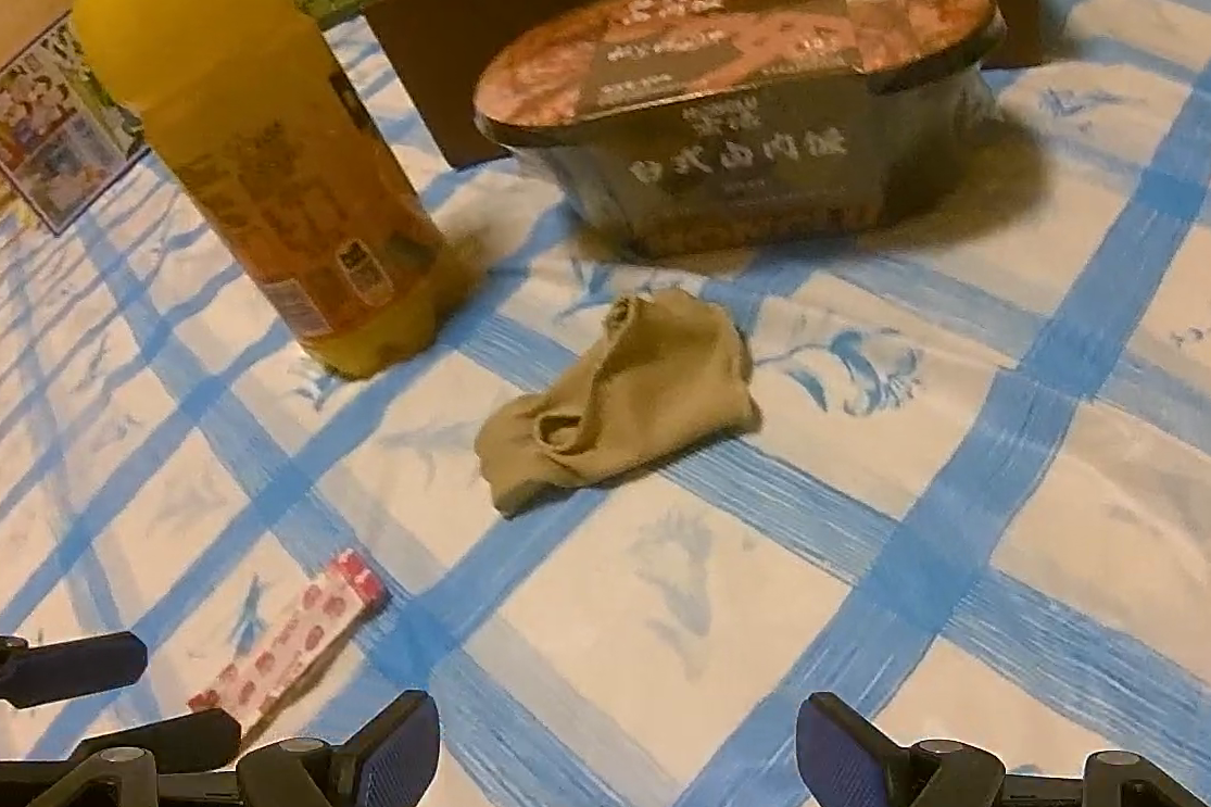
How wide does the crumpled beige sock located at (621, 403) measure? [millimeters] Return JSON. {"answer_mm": 47}
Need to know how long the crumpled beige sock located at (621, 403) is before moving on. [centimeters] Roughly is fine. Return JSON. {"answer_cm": 10}
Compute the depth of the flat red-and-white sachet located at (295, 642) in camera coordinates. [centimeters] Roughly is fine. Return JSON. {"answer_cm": 27}
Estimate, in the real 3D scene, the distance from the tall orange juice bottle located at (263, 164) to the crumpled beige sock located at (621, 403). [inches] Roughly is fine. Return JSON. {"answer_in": 7}
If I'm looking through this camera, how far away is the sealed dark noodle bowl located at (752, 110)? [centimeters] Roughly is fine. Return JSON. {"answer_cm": 25}
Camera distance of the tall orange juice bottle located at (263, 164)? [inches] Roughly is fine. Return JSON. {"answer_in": 11}
